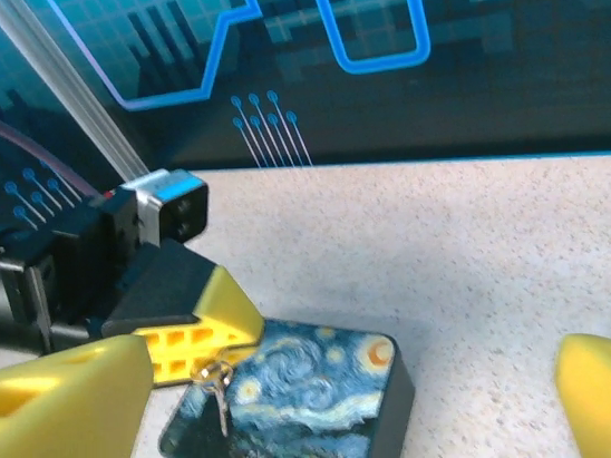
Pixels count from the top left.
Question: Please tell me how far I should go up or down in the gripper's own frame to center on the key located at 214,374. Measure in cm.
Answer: down: 10.4 cm

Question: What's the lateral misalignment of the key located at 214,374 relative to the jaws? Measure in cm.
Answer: left: 6.7 cm

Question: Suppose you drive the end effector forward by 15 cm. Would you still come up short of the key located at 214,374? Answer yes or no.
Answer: no

